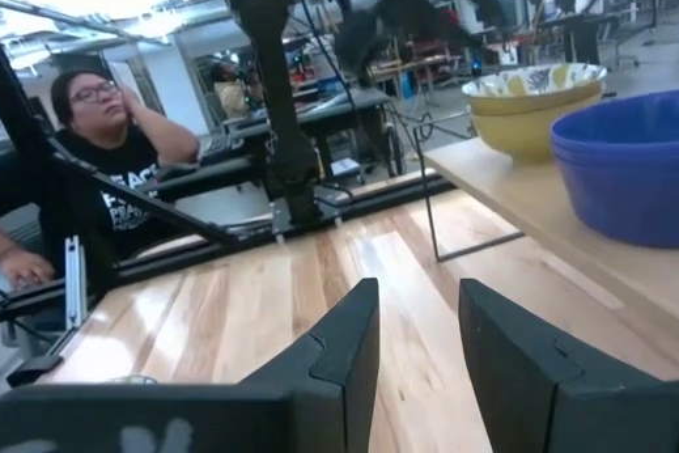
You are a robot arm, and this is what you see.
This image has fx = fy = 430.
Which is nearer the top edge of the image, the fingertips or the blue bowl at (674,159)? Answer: The blue bowl at (674,159).
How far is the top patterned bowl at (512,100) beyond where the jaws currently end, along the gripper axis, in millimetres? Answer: Around 250mm.
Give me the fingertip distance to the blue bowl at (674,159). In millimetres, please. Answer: Around 145mm.
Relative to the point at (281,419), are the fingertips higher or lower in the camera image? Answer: Higher.
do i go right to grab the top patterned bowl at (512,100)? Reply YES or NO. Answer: YES.
